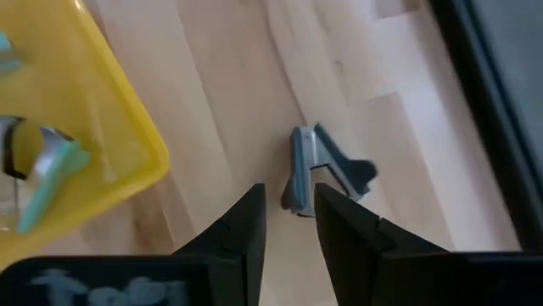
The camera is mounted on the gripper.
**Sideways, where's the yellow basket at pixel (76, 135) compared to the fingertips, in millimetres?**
Maybe 115 millimetres left.

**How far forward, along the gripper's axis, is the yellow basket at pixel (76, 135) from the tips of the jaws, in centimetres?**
4.6 centimetres along the approach axis.

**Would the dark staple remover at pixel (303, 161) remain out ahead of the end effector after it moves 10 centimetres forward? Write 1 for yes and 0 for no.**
0

